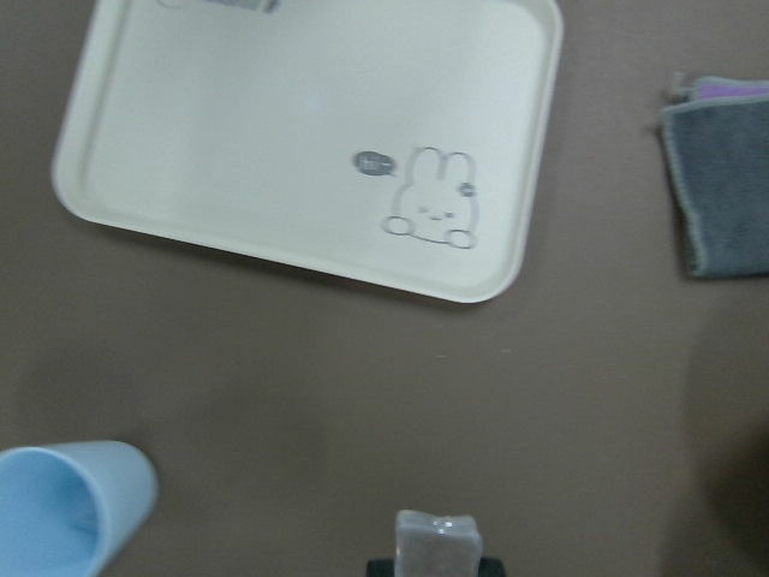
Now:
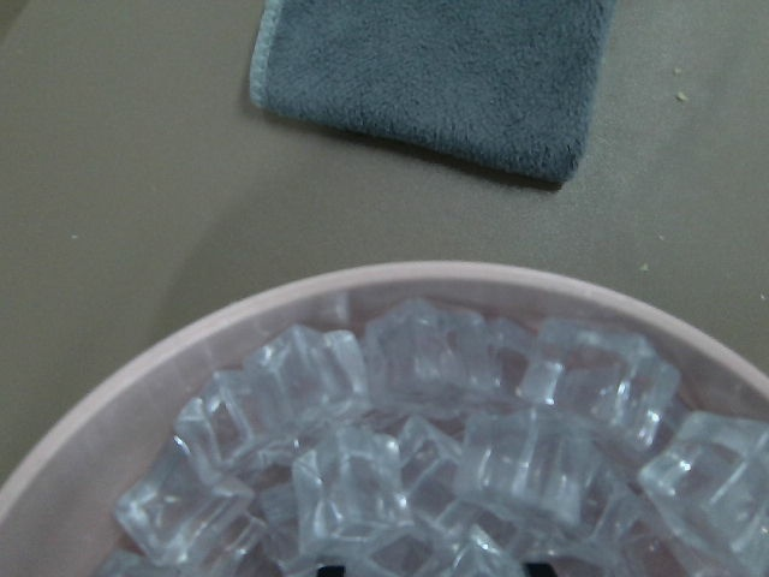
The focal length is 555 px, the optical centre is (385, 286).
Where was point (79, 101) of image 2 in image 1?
[594, 302]
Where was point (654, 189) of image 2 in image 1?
out of view
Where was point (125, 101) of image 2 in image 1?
[618, 294]
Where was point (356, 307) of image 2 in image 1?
out of view
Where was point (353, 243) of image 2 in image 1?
out of view
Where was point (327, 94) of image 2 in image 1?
[742, 260]
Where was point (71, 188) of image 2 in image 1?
[608, 351]
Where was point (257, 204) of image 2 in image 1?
[711, 329]
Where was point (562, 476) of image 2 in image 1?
out of view
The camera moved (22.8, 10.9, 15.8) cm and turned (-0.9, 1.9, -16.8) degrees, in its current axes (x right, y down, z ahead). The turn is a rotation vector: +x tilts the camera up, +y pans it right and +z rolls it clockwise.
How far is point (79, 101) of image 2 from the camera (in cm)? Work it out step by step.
In image 1: (594, 302)
Lens distortion: small
Corrected for the turn = (594, 302) rotated by (0.9, -1.9, 16.8) degrees = (561, 350)
Disparity in x = 561 − 79 = 482 px
Pixels from centre = 561 − 385 = 176 px
Depth = (focal length × move right − pixels from centre × move ahead) ÷ disparity = (555 × 22.8 − 176 × 15.8) ÷ 482 = (12654 − 2780.8) ÷ 482 = 9873.2 ÷ 482 = 20.5 cm
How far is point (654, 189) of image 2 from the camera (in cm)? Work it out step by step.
In image 1: out of view, so can't triangulate
Depth by eye ≈ 21.2 cm
